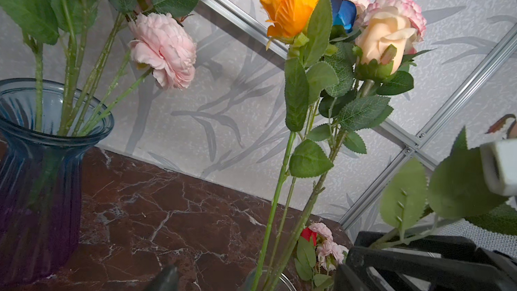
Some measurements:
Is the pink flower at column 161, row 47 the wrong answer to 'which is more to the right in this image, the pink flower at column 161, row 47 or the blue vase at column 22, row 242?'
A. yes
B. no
B
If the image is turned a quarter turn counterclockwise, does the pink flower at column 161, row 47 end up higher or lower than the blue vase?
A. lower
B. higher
B
